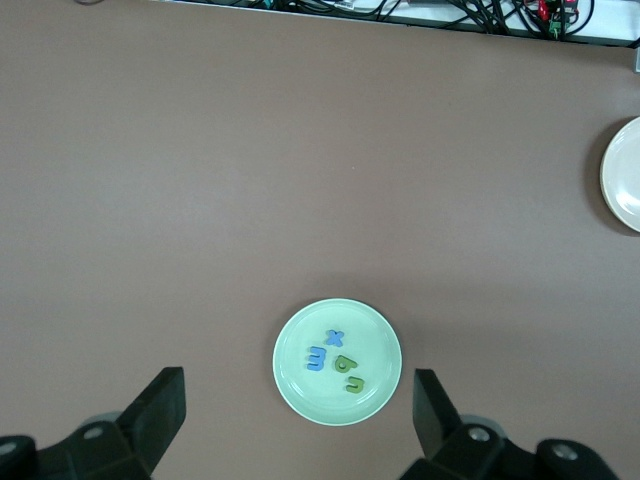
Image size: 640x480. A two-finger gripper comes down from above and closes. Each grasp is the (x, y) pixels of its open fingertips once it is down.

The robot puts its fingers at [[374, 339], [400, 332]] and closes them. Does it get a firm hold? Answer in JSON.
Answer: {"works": true}

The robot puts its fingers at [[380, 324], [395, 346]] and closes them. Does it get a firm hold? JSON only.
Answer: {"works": false, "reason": "too_narrow"}

